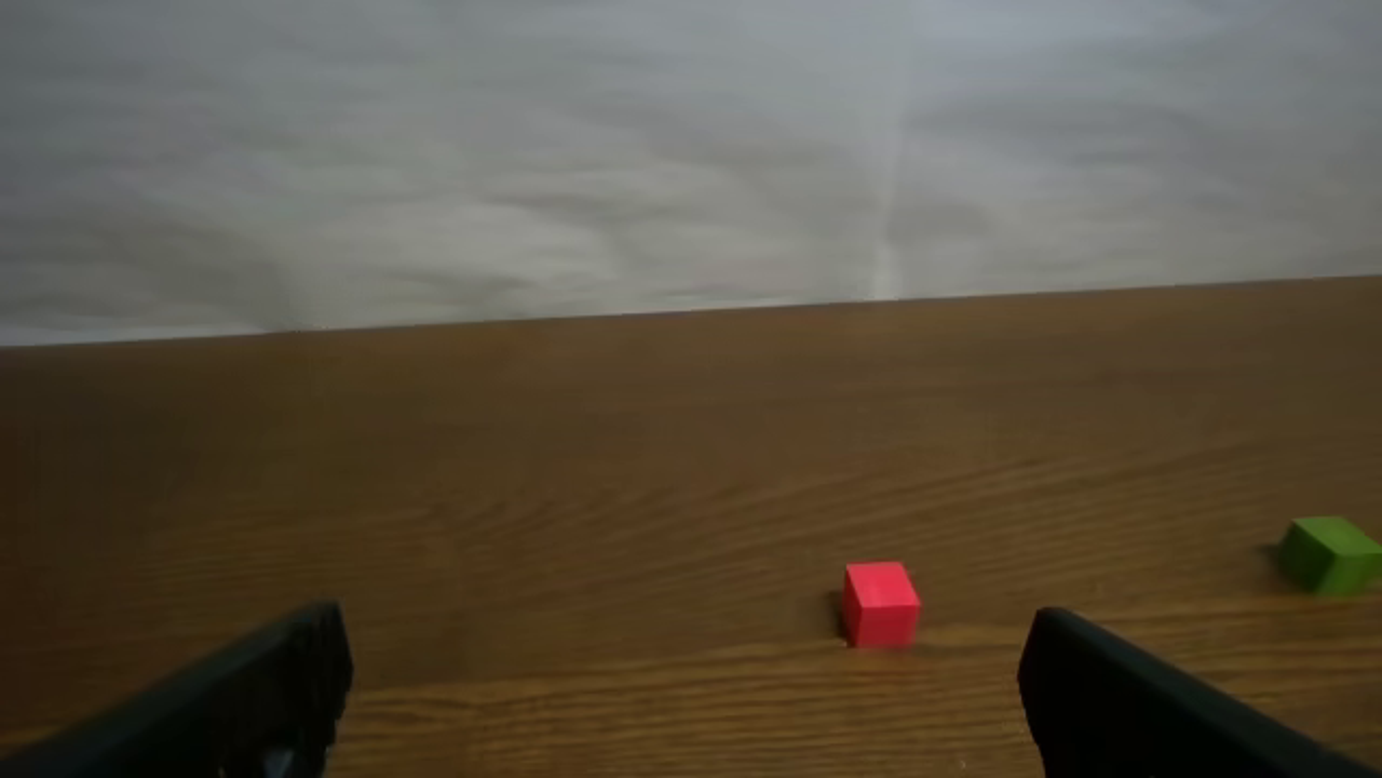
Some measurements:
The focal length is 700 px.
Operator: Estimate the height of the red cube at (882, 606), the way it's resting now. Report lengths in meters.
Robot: 0.027
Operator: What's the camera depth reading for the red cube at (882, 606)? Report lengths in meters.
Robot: 0.304
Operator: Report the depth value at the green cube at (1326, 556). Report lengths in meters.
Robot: 0.334
